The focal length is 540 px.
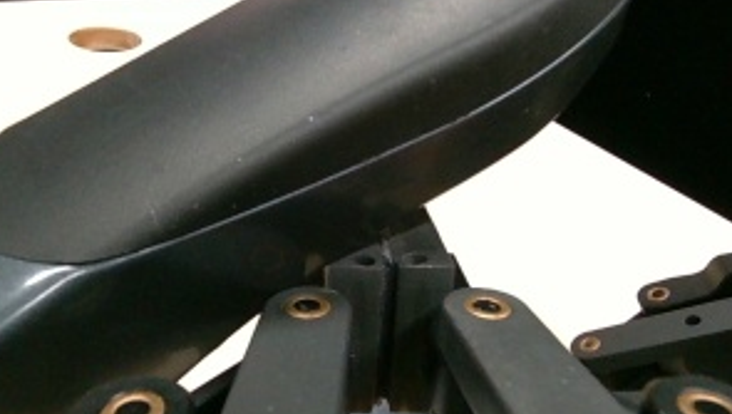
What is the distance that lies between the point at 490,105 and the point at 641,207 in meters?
0.29

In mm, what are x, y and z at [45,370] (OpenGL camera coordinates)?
(-43, -22, -69)

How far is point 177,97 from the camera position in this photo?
0.08m

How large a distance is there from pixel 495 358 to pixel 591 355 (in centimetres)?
8.9

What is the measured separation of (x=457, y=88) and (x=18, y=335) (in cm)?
7.1

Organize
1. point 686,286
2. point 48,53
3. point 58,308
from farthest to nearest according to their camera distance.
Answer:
point 48,53 > point 686,286 > point 58,308

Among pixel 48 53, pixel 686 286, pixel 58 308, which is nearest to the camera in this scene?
pixel 58 308

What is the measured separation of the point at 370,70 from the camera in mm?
77

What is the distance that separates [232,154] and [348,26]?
26 millimetres

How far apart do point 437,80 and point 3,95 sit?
30.4 cm

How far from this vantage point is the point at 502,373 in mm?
62

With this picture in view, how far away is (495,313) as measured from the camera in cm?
7.5

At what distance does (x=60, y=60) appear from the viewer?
0.34 meters

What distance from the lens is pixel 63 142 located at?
7.8 cm

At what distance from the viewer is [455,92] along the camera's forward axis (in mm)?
79

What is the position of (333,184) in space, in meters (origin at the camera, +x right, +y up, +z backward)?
(-0.005, 0.003, -0.078)

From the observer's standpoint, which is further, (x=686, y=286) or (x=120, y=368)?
(x=686, y=286)

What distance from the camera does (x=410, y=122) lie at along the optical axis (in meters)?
0.08

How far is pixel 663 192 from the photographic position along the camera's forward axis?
1.175 feet

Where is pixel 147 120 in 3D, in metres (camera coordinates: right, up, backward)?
(-0.032, 0.013, -0.078)

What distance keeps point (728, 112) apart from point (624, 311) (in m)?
0.76

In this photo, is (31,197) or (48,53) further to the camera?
(48,53)

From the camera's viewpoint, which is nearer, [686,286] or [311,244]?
[311,244]
